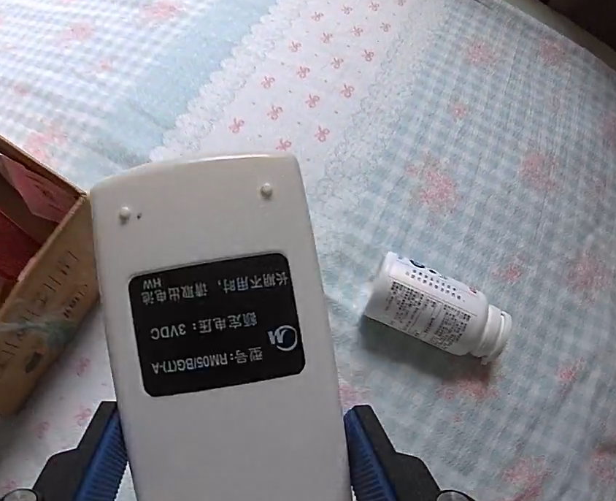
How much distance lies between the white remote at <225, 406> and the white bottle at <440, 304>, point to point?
approx 22.4 centimeters
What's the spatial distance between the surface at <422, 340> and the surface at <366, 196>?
The distance is about 12.7 centimeters.
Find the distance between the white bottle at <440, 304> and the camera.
Looks like 29.4 centimeters.
